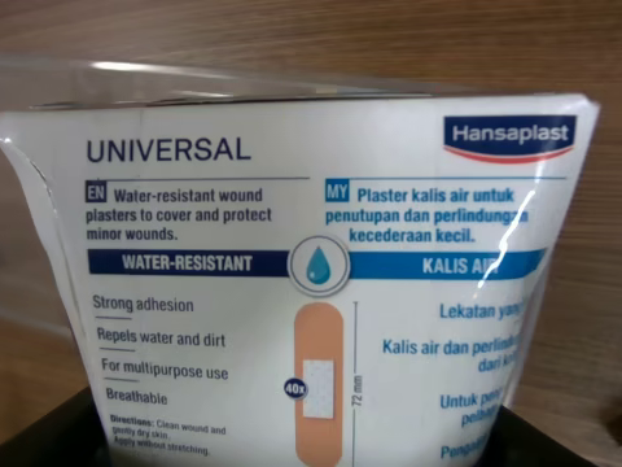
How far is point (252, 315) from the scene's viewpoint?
6.0cm

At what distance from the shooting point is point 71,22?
0.965ft

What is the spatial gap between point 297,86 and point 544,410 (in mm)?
237

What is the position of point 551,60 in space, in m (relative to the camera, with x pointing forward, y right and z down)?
(0.222, 0.125, -0.090)

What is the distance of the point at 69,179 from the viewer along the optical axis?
2.32 inches

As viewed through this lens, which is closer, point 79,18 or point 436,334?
point 436,334

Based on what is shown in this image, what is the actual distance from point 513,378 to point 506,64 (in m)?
0.174

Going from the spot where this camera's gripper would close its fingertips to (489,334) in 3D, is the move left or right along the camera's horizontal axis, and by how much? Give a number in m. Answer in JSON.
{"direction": "right", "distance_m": 0.029}

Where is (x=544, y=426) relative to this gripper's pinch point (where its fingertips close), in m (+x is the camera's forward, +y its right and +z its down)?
(0.148, 0.137, 0.075)

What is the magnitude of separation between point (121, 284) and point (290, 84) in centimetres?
22.1

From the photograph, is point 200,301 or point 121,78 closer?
point 200,301

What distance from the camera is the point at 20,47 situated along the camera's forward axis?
30.8 cm

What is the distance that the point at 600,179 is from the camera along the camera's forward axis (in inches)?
8.77

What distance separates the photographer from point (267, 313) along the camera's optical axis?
0.195ft

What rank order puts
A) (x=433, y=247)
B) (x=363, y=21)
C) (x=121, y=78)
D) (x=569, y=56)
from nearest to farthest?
(x=433, y=247)
(x=569, y=56)
(x=363, y=21)
(x=121, y=78)

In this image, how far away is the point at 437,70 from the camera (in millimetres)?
236

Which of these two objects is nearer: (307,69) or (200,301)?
(200,301)

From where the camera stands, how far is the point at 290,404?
6.2cm

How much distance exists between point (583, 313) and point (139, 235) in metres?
0.247

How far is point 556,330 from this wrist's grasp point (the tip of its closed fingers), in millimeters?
199

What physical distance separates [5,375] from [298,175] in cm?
41.7

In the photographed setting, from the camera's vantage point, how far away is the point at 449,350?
5.9 cm

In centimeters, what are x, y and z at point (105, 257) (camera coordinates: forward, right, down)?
(6.0, -3.0, 0.4)

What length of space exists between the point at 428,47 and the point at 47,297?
1.087 ft

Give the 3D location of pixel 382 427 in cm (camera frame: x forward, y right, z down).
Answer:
(6.1, 1.0, 2.8)

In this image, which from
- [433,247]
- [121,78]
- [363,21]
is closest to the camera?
[433,247]

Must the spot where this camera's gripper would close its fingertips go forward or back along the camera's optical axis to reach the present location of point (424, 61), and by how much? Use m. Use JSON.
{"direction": "forward", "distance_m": 0.143}
